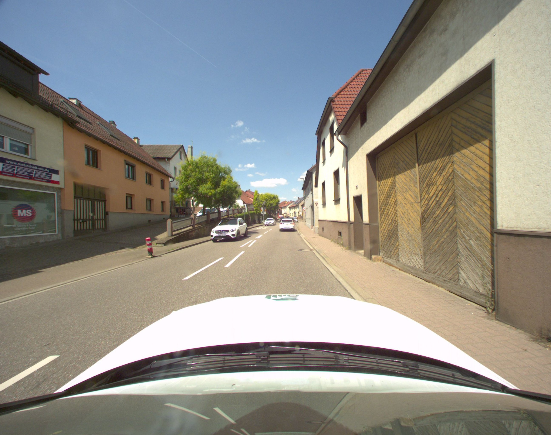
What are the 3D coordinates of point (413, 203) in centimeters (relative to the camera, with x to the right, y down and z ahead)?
(320, -31, 493)

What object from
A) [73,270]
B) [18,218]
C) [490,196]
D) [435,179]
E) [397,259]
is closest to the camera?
[490,196]

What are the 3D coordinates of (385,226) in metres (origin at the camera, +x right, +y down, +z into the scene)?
(3.22, 0.29, 6.27)

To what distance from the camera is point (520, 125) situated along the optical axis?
2.40m

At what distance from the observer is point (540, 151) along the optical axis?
2.23 meters

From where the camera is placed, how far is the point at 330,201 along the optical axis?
12175 mm

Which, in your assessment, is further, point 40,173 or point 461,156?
point 40,173

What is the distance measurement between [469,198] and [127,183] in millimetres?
20947

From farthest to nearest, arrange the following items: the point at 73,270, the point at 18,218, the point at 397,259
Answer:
the point at 18,218 → the point at 73,270 → the point at 397,259

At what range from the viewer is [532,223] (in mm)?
2324

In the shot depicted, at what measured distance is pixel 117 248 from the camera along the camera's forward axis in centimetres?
1065

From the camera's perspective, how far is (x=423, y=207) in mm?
4576

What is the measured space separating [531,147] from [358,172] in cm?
514

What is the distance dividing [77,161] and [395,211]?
16.8 metres

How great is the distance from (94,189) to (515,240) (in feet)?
62.5

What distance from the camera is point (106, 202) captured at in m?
14.8

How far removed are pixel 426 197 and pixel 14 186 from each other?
51.5 feet

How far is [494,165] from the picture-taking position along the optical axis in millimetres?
2707

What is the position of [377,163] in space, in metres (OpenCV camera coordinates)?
(3.16, -1.69, 6.62)

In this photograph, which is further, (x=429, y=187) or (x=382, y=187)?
(x=382, y=187)

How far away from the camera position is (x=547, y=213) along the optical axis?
218 cm

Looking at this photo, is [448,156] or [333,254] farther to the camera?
[333,254]

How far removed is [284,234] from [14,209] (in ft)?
52.9
